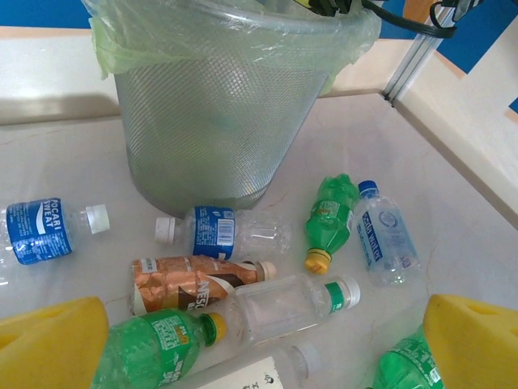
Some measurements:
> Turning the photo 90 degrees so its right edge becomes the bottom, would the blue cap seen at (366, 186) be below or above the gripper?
below
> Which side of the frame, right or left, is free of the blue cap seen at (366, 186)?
left
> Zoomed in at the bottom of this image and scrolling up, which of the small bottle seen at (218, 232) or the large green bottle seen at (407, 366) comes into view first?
the large green bottle
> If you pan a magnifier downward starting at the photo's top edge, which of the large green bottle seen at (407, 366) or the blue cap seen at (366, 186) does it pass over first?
the blue cap
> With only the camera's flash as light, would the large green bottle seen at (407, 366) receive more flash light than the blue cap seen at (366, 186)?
yes
